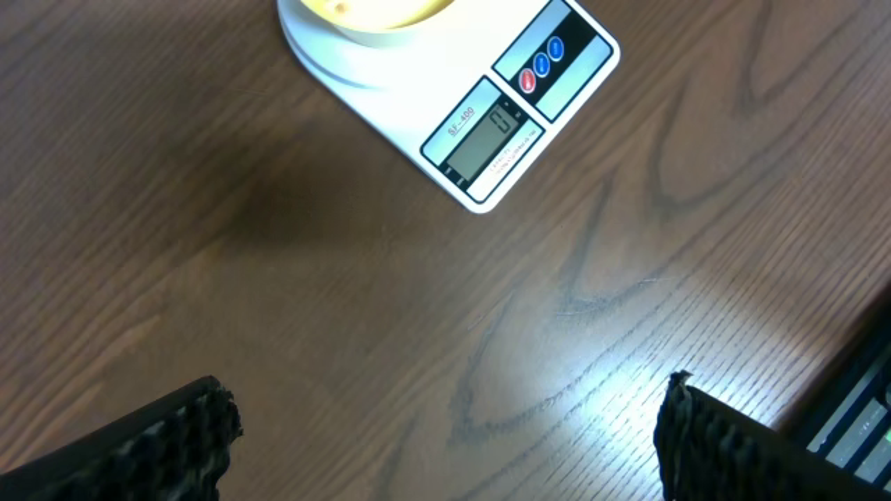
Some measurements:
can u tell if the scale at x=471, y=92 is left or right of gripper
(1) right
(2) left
1
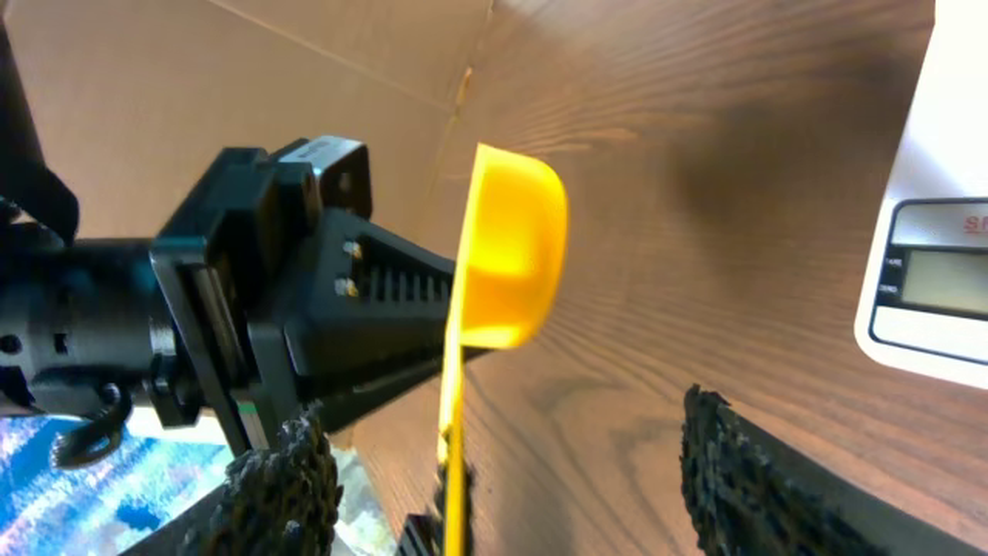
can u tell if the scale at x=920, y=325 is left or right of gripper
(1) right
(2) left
1
